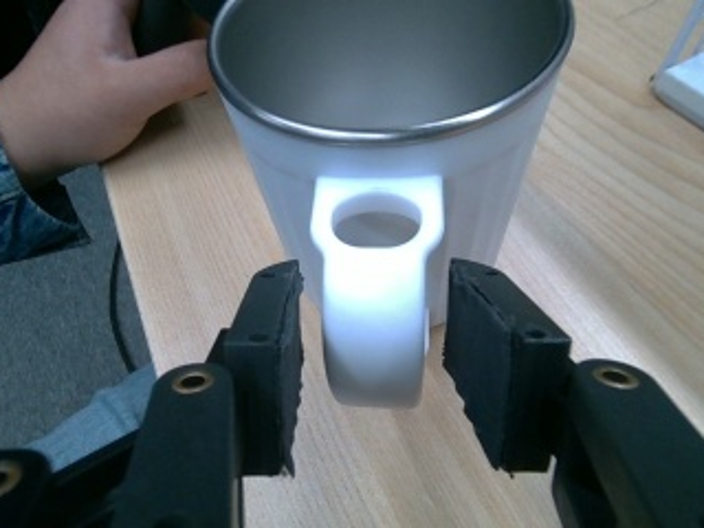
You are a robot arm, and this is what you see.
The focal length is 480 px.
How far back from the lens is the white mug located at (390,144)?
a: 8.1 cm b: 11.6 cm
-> a
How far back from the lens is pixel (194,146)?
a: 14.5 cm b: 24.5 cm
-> b
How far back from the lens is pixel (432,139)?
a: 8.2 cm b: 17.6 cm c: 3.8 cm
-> a
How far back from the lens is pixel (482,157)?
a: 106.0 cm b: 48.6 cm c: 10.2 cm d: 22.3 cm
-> c
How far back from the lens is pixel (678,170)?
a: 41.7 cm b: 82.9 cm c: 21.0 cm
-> c
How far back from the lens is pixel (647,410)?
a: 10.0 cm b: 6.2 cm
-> b
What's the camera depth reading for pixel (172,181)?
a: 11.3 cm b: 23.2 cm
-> b
